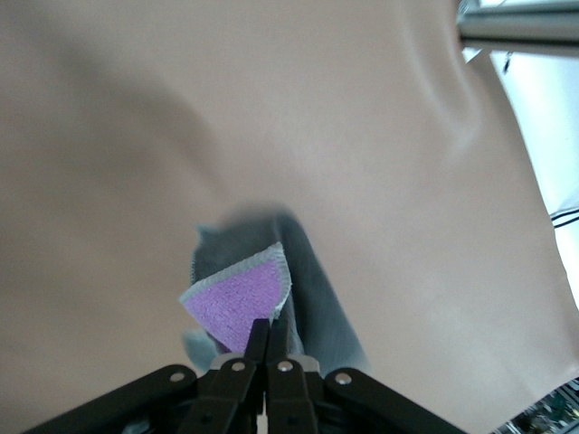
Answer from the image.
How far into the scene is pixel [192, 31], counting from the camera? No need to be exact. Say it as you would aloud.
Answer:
Thirty-nine centimetres
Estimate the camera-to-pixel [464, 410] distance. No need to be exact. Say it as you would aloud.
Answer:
One hundred two centimetres
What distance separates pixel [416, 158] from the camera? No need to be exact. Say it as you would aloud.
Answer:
Fifty-six centimetres
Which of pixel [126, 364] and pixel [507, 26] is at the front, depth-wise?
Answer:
Pixel [507, 26]
